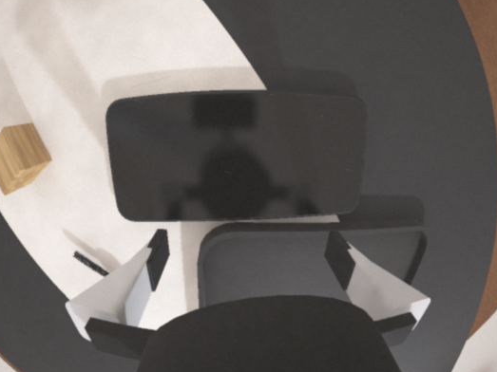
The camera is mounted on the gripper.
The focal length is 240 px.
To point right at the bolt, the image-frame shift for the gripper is down.
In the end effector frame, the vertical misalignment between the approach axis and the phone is 44 mm up.
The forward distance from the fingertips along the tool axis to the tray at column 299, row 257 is 18 mm.
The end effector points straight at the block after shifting 126 mm left and 52 mm up.
